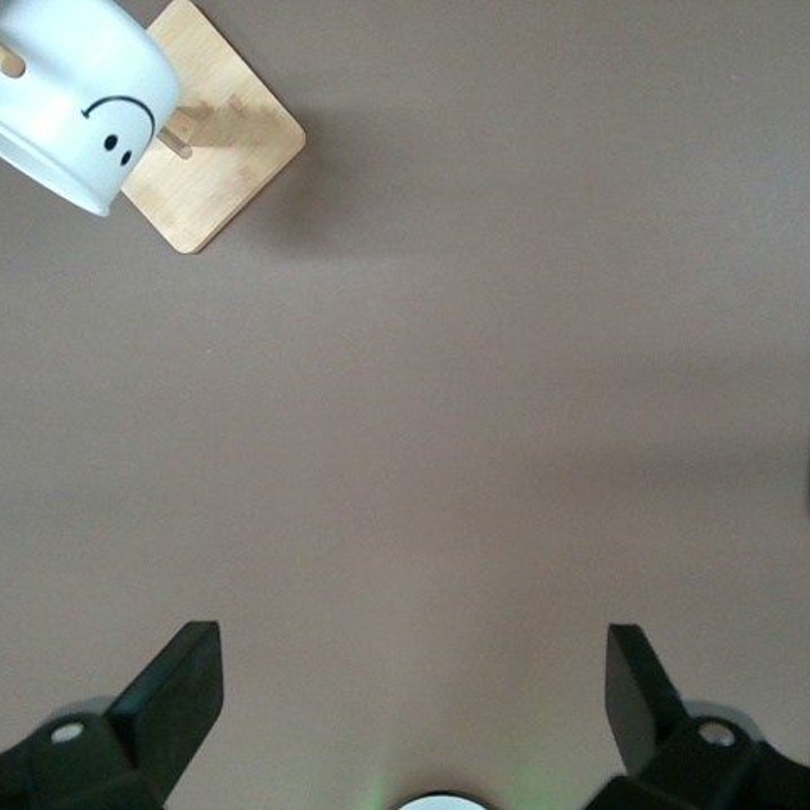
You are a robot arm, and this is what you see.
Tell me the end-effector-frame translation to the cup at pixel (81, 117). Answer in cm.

Move the gripper 17.6 cm left, 19.4 cm up and 17.5 cm forward.

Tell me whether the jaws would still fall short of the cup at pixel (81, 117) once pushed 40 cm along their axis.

no

